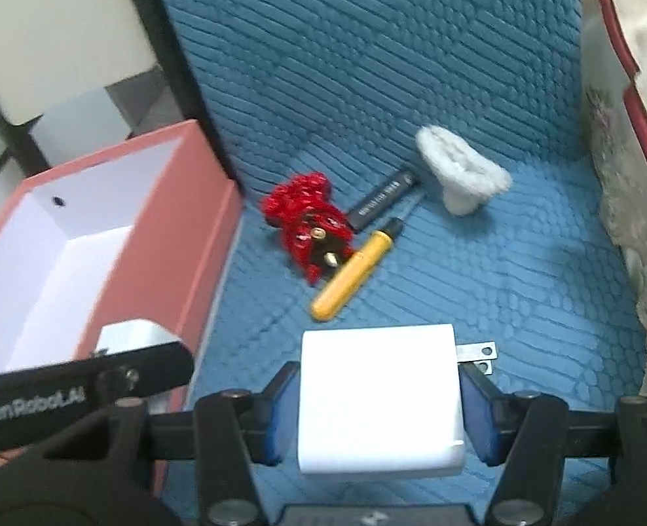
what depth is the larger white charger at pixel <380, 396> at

13.3 centimeters.

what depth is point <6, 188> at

71.6 centimeters.

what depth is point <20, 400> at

10.4 centimeters.

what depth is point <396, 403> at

13.1 centimeters.

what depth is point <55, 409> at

11.4 centimeters.

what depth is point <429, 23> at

38.1 centimeters.

